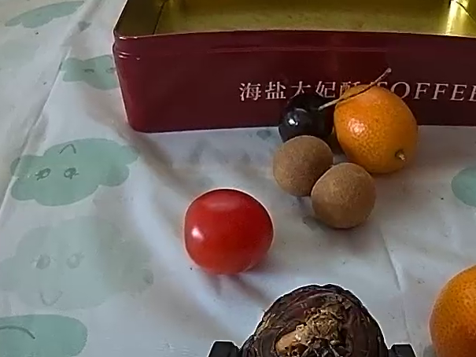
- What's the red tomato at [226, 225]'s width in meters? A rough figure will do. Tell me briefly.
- About 0.03 metres across.
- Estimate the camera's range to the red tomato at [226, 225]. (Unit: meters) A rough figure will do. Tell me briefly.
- Roughly 0.16 metres.
